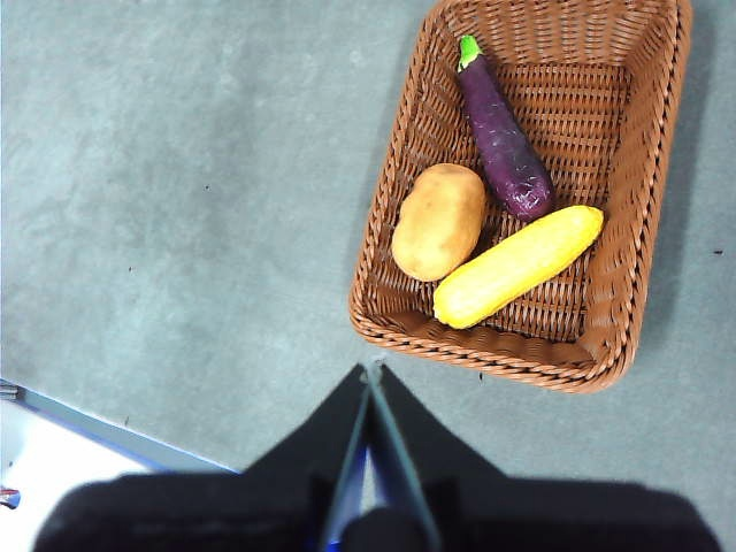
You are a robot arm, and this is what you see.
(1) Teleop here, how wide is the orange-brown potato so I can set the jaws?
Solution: ~60 millimetres
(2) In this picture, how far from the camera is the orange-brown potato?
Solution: ~363 millimetres
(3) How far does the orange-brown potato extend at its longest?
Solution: ~89 millimetres
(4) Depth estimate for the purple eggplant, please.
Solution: ~381 millimetres
